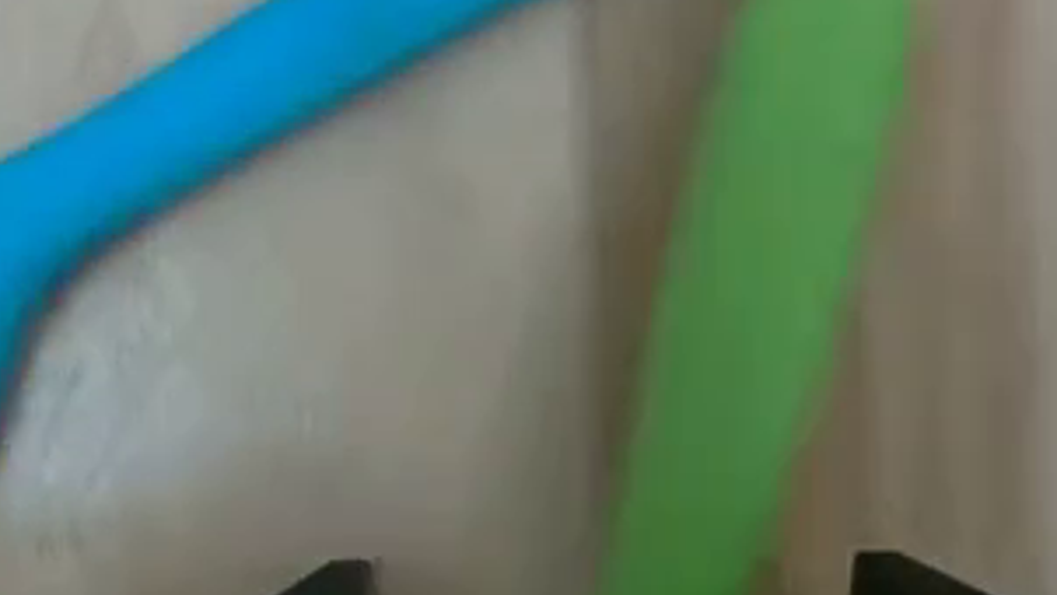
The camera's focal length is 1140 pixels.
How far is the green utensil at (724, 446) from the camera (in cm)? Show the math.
Real size ≈ 1.5 cm
Edge pixels: (638, 424), (794, 465)
Apparent size = √((794 − 638)² + (465 − 424)²) = 161 px
Depth = focal length × real size / apparent size = 1140 × 1.5 / 161 = 10.6 cm
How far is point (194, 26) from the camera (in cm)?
10.9
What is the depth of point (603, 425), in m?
0.113
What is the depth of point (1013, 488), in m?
0.118
